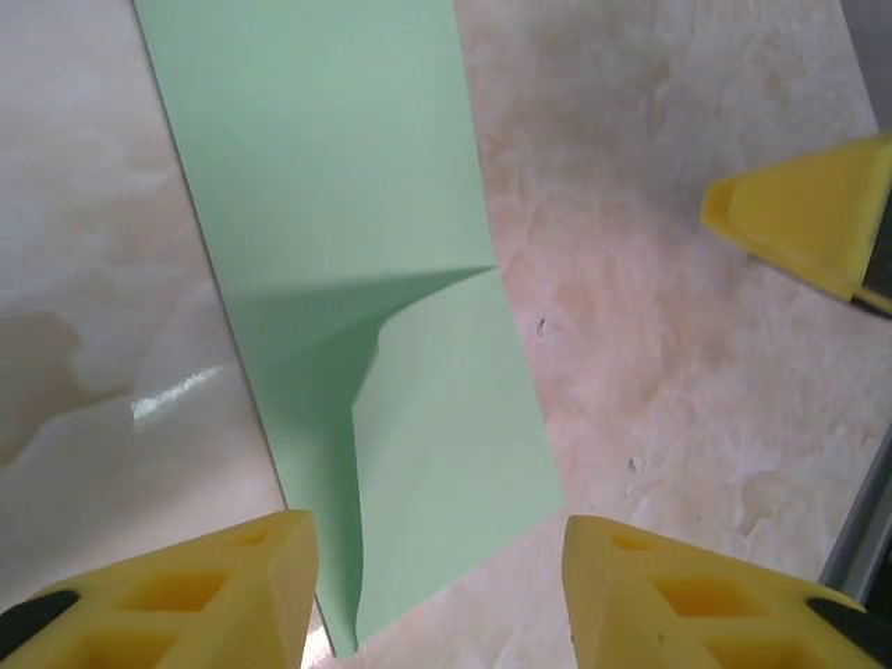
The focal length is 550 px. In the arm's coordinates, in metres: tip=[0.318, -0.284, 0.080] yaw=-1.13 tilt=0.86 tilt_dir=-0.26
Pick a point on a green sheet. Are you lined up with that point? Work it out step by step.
Green sheet: pixel (321, 112)
Going straight down, the gripper lands at: (292, 500)
Gap right in the image ~ 0.002 m
Gap up in the image ~ 0.112 m
Image right, in the arm's axes = (cos(yaw), sin(yaw)) = (cos(-1.13), sin(-1.13)) = (0.427, -0.904)
Image up, in the arm's axes = (-sin(yaw), cos(yaw)) = (0.904, 0.427)
Move = gap right * image right + gap up * image up = 0.002 * (0.427, -0.904) + 0.112 * (0.904, 0.427) = (0.102, 0.046) m
Target = tip + move = (0.318, -0.284) + (0.102, 0.046) = (0.420, -0.238) m
Distance to move = sqrt(0.102**2 + 0.046**2) = 0.112 m
Lined up (within 0.02 m)? 0.112 >= 0.02, so no
